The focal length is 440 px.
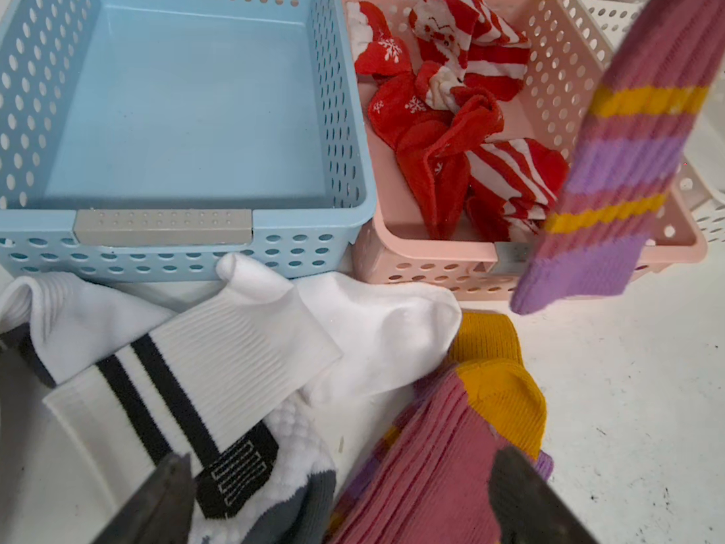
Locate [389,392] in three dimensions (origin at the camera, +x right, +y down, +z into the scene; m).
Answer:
(0.015, 0.067, 0.281)

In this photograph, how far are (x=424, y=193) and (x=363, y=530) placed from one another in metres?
0.197

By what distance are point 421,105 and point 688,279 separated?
0.842ft

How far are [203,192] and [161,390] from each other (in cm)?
13.5

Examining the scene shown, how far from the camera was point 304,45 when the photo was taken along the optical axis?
402 mm

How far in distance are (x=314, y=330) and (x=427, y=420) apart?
7.4 centimetres

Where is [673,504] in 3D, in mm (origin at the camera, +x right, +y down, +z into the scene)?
(183, 126, 292)

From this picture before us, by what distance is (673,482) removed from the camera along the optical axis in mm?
298

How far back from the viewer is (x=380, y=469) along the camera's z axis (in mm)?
240

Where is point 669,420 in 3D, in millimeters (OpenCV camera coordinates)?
(200, 89, 317)

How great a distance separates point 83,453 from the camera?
0.650 ft

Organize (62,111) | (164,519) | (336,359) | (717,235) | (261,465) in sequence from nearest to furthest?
(164,519)
(261,465)
(336,359)
(62,111)
(717,235)

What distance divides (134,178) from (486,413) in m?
0.270

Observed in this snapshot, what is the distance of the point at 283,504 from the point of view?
0.212 metres

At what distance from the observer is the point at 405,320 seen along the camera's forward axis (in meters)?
0.293

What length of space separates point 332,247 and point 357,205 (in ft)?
0.098

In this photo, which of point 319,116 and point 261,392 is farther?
point 319,116

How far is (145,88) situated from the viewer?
33.8 cm

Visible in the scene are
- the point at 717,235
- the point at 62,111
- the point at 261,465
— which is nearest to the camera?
the point at 261,465

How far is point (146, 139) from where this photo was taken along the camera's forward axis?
0.317 m

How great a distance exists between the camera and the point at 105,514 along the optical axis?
22.0 centimetres

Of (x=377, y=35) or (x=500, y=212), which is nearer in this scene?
(x=500, y=212)
